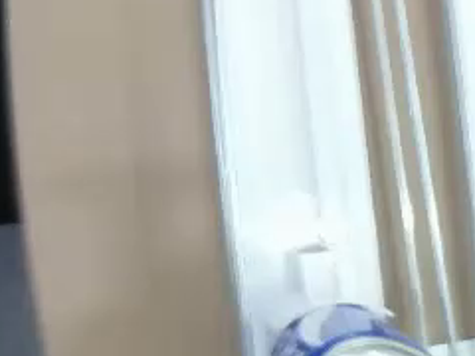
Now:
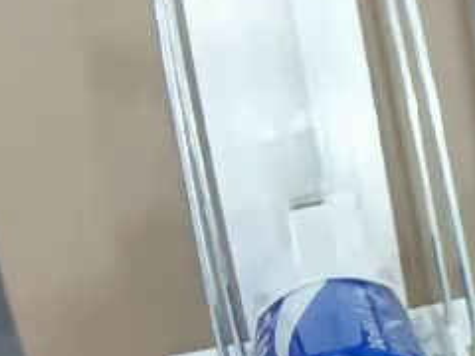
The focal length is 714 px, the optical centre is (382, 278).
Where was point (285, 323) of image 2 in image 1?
[309, 328]
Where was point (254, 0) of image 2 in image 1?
[277, 87]
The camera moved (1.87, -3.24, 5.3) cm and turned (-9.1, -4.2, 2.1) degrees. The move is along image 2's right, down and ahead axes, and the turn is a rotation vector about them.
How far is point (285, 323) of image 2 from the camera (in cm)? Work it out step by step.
In image 1: (309, 328)
Lens distortion: small
Corrected for the turn = (309, 328) rotated by (9.1, 4.2, -2.1) degrees = (361, 216)
Shift in y = 216 - 323 = -107 px
Pixels from centre = 216 - 278 = -62 px
Depth = (focal length * move down - pixels from centre * move ahead) / shift = (714 * (-3.24) - (-62) * 5.3) / (-107) = (-2313.36 - (-328.6)) / (-107) = -1984.76 / (-107) = 18.5 cm
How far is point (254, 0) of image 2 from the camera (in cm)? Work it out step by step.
In image 1: (277, 87)
Lens distortion: too large to triangulate
Depth ≈ 25.5 cm
